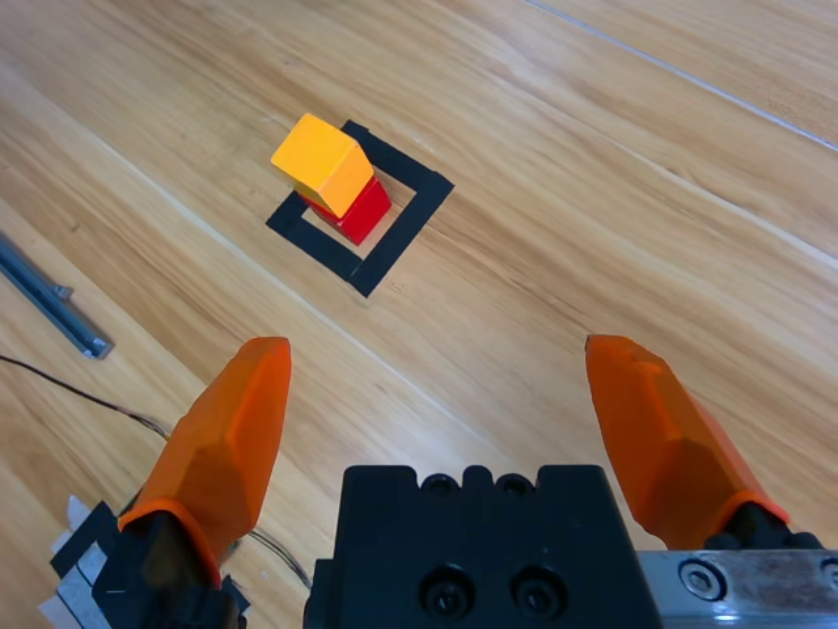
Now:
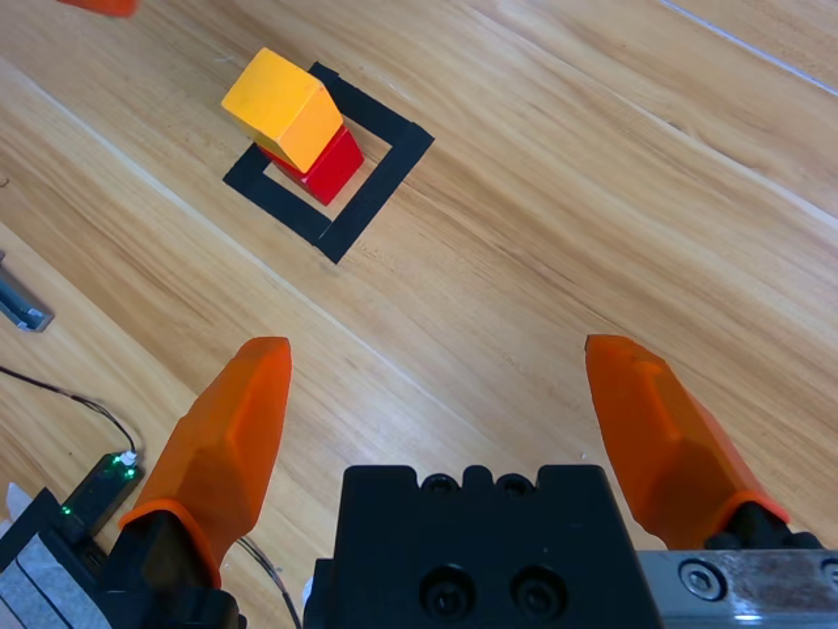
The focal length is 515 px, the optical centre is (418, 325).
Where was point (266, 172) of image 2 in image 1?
[304, 216]
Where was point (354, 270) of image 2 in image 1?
[383, 303]
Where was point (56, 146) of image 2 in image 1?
[121, 196]
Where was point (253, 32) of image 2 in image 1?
[294, 95]
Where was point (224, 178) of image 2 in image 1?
[267, 222]
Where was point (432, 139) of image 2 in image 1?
[452, 186]
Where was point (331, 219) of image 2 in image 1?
[362, 258]
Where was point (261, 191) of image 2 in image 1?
[299, 233]
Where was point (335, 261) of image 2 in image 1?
[366, 295]
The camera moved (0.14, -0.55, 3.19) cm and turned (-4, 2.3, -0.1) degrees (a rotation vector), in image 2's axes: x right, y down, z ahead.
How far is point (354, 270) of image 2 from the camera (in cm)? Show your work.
Match in image 1: (383, 303)
Lens distortion: small
With the camera's turn undone = (383, 303) rotated by (4, -2.3, 0.1) degrees = (362, 267)
Parallax in x = 362 − 354 = 8 px, too small to triangulate
Depth by eye ≈ 32.2 cm
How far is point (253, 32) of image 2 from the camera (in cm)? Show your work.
Match in image 1: (294, 95)
Lens distortion: small
With the camera's turn undone = (294, 95) rotated by (4, -2.3, 0.1) degrees = (268, 47)
Parallax in x = 268 − 253 = 15 px
Pixels from centre = 268 − 418 = -150 px
Depth = (focal length × move right − pixels from centre × move ahead) ÷ parallax = (515 × 0.14 − (-150) × 3.19) ÷ 15 = (72.1 − (-478.5)) ÷ 15 = 550.6 ÷ 15 = 36.7 cm
